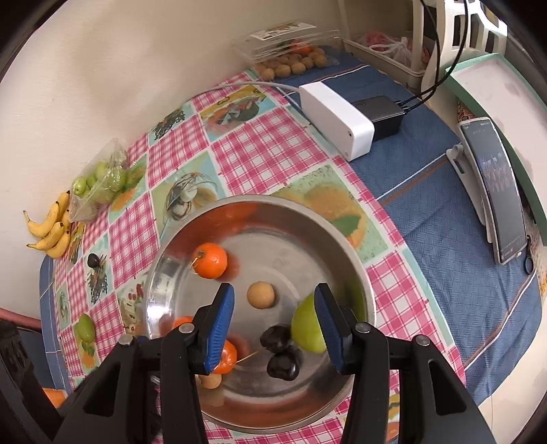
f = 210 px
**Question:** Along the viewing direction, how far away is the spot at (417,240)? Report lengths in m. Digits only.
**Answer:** 0.175

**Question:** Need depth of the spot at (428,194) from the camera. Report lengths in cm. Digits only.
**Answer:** 18.4

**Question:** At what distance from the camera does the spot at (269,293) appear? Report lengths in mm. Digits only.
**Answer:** 183

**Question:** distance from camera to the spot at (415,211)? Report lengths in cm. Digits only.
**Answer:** 18.4

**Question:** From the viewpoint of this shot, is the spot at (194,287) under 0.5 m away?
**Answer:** Yes

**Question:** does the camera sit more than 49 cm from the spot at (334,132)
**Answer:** No

